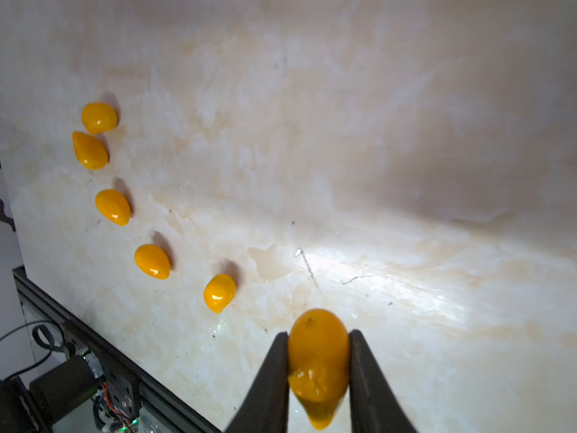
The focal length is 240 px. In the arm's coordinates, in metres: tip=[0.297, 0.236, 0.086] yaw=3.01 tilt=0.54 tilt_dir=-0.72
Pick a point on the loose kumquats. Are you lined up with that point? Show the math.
Loose kumquats: pixel (152, 261)
Where the gripper would land: (316, 344)
Offset right in the image ≈ -0.206 m
Offset up in the image ≈ -0.024 m (measured parallel to the ground, though from here the point appears above the landing spot)
Image right, in the arm's axes = (cos(yaw), sin(yaw)) = (cos(3.01), sin(3.01)) = (-0.991, 0.131)
Image up, in the arm's axes = (-sin(yaw), cos(yaw)) = (-0.131, -0.991)
Move = offset right * image right + offset up * image up = -0.206 * (-0.991, 0.131) + (-0.024) * (-0.131, -0.991) = (0.207, -0.003) m
New position = tip + move = (0.297, 0.236) + (0.207, -0.003) = (0.504, 0.233) m
Distance to move = sqrt(0.207^2 + (-0.003)^2) = 0.207 m
Lined up (within 0.02 m)? 0.207 >= 0.02, so no
